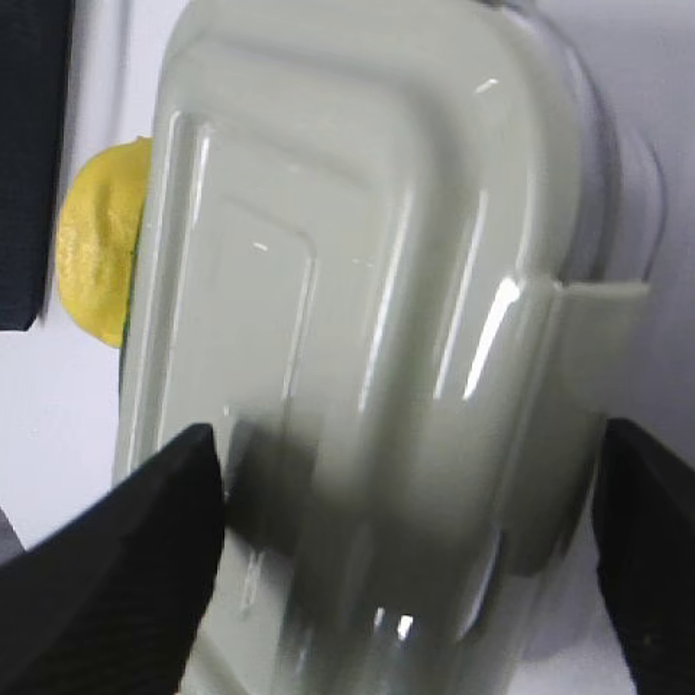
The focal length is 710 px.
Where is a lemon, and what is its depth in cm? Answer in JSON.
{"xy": [91, 254], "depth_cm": 20.3}
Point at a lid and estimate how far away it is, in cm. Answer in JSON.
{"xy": [367, 290], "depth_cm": 8.7}
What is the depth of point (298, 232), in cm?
10.0
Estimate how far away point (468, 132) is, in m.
0.08
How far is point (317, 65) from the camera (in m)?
0.10
